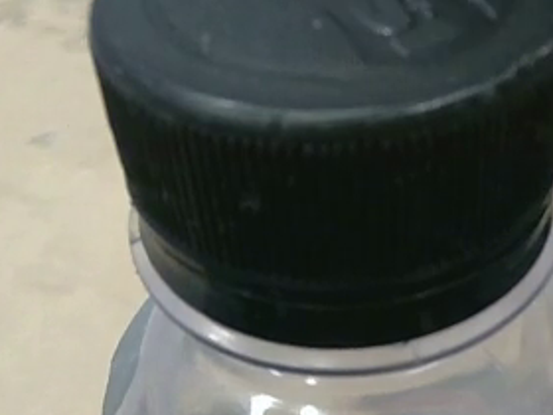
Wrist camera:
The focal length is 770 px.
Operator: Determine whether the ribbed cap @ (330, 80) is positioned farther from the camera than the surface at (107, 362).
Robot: no
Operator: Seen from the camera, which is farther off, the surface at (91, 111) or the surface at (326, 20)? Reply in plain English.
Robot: In this photo, of the surface at (91, 111) and the surface at (326, 20), the more distant one is the surface at (91, 111).
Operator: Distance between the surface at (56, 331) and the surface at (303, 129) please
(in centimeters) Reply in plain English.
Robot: The real-world distance between the surface at (56, 331) and the surface at (303, 129) is approximately 46.8 cm.
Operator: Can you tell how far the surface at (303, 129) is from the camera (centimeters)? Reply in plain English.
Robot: The estimated depth of the surface at (303, 129) from the camera is 5.2 cm.
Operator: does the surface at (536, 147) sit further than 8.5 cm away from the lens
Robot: no
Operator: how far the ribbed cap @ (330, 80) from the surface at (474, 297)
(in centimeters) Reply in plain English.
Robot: The direct distance between the ribbed cap @ (330, 80) and the surface at (474, 297) works out to 2.3 cm.
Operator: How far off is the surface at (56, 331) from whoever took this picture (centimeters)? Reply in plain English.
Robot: The surface at (56, 331) is at a depth of 49.3 cm.
